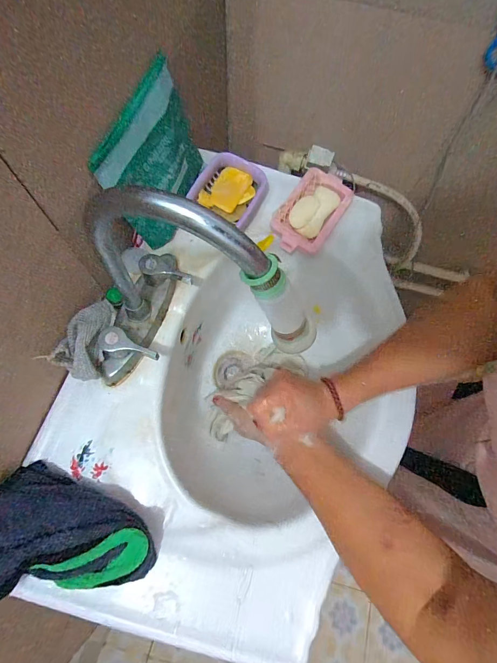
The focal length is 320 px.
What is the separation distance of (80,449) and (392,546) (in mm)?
318

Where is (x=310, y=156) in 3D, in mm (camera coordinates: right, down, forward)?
(125, -353, 645)

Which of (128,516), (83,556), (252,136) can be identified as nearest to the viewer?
(83,556)

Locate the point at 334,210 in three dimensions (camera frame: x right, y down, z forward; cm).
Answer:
(13.2, -18.6, 49.1)

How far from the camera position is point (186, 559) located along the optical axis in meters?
0.331

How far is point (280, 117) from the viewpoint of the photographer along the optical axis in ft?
2.100

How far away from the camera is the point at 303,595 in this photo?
33.4cm

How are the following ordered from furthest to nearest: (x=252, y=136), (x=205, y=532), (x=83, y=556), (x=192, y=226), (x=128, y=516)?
(x=252, y=136) > (x=205, y=532) > (x=128, y=516) > (x=83, y=556) > (x=192, y=226)

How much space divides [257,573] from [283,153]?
29.37 inches

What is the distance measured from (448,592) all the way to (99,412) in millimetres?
356

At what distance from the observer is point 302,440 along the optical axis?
1.121ft

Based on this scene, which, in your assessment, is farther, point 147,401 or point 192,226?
point 147,401

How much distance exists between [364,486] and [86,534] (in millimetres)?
267

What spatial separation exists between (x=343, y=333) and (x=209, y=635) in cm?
40.5

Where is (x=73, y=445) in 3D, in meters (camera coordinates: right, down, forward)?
(-0.193, 0.125, 0.351)

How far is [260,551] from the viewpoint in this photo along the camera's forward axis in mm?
345

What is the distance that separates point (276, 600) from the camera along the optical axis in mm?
330

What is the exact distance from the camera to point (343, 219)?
498mm

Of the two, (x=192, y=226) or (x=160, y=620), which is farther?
(x=160, y=620)

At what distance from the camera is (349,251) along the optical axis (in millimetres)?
500

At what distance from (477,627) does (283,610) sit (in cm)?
18.6

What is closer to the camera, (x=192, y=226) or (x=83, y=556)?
(x=192, y=226)

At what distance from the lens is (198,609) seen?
1.031 ft
